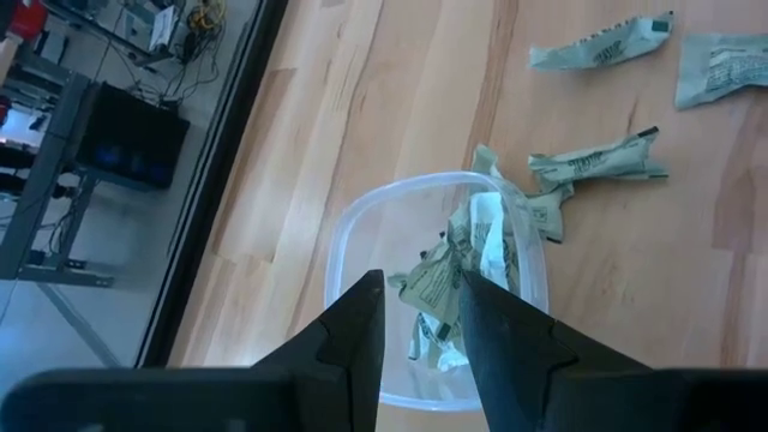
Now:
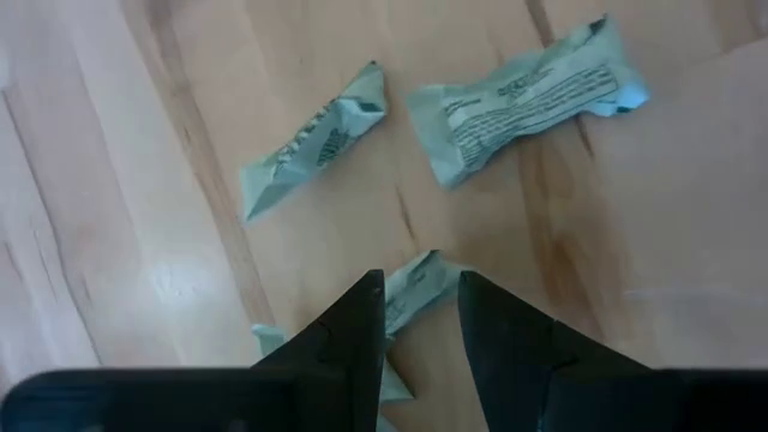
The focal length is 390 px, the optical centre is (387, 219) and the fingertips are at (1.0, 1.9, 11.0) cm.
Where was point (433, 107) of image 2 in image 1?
[703, 48]
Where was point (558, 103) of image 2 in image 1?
out of view
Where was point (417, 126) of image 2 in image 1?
[683, 56]
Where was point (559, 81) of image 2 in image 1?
out of view
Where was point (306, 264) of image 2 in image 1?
[535, 126]
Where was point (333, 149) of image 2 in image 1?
[607, 56]
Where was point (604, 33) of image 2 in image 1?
out of view
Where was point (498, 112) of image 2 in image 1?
[758, 57]
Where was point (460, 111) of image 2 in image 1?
[724, 53]
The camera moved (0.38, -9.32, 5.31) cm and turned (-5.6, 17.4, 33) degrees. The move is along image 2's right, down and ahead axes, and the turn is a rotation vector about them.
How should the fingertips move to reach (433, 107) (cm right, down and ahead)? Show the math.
Same point in image 1: (703, 48)
Lens distortion: small
Without the rotation = (703, 48) rotated by (5.6, -17.4, -33) degrees = (426, -76)
Disparity in y = -76 - 107 = -183 px
Pixels from centre = -76 - 219 = -295 px
Depth = (focal length × move down - pixels from centre × move ahead) / disparity = (390 × (-9.32) - (-295) × 5.31) / (-183) = (-3634.8 - (-1566.45)) / (-183) = -2068.35 / (-183) = 11.3 cm
Right of the camera = (x - centre x) × depth / focal length = (433 - 387) × 11.3 / 390 = 1.3 cm
Down from the camera = (y - centre y) × depth / focal length = (107 - 219) × 11.3 / 390 = -3.2 cm
From the fingertips = (right, down, depth) - fingertips = (1.3, -3.2, 11.3) - (1.0, 1.9, 11.0) = (0.3, -5.1, 0.3) cm
Is that point where the fingertips would close? no
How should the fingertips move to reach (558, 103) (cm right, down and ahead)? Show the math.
Same point in image 1: out of view, so can't triangulate
Estimated depth ≈ 9.4 cm
Right of the camera = (x - centre x) × depth / focal length = (558 - 387) × 9.4 / 390 = 4.1 cm
Down from the camera = (y - centre y) × depth / focal length = (103 - 219) × 9.4 / 390 = -2.8 cm
From the fingertips = (right, down, depth) - fingertips = (4.1, -2.8, 9.4) - (1.0, 1.9, 11.0) = (3.1, -4.7, -1.6) cm
Is that point where the fingertips would close? no
